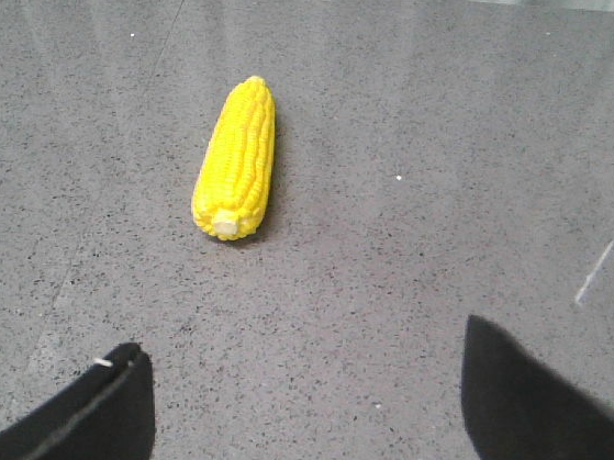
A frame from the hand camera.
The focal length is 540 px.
Prompt: What's the distance to the surface at 497,243 from the camera position, in centimeters? Reply in plain English.
Response: Looks like 39.4 cm.

Prompt: which one closer to camera, the surface at 449,354 or the surface at 381,103? Reply in plain English.
Response: Pretty sure it's the surface at 449,354.

Prompt: The surface at 381,103 is how far from the surface at 497,243, in centimeters? Reply in plain English.
Response: I get 18.3 cm.

Prompt: So is the surface at 32,380 further from the camera than 14 cm, would you say? (yes/no)
Response: Yes.

Prompt: From the surface at 449,354, how far is the surface at 56,32, in centimeters? Reply in plain English.
Response: Best guess: 49.6 cm.

Prompt: How far does the surface at 180,181 lie from the point of view of this shot, in centimeters? Reply in plain English.
Response: 41.9 cm or so.

Prompt: please estimate depth for the surface at 56,32
(in centimeters) Reply in plain English.
Response: That's 55.6 cm.

